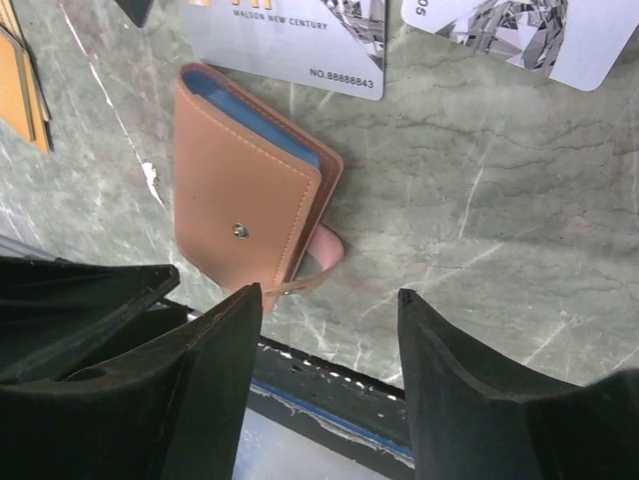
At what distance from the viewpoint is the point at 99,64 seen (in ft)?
0.731

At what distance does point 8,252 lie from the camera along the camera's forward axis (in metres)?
0.578

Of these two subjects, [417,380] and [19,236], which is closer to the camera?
[417,380]

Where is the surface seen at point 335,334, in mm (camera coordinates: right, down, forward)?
(10, 55, 254)

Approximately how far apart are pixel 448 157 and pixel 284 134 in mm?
64

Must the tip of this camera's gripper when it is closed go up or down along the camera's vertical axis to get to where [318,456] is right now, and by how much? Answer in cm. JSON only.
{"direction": "down", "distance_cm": 17.8}

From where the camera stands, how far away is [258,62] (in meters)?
0.164

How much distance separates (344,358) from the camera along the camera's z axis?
26.6cm

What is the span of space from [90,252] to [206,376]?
1.219 ft

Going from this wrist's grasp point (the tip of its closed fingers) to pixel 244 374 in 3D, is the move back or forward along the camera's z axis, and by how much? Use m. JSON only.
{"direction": "back", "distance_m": 0.029}

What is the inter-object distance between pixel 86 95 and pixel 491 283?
0.769ft

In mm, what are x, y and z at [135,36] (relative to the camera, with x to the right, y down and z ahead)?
(-81, -90, 195)

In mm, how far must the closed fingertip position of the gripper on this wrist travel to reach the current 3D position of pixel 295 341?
149

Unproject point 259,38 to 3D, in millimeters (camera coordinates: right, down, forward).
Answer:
(-22, -72, 157)

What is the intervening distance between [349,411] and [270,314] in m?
0.093

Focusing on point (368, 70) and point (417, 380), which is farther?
point (368, 70)

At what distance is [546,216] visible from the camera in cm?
13.7

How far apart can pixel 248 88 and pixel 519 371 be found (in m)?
0.147

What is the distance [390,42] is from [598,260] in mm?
96

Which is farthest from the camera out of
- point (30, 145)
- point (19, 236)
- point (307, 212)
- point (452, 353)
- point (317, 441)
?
point (19, 236)

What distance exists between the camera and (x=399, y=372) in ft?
0.792

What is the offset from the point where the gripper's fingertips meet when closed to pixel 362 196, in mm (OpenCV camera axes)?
(15, -36, 27)

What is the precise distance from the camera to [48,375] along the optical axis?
16.8cm

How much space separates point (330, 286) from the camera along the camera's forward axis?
0.227 metres

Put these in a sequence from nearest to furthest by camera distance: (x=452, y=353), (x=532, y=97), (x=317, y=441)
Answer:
1. (x=452, y=353)
2. (x=532, y=97)
3. (x=317, y=441)

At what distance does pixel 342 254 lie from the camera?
20.4 cm
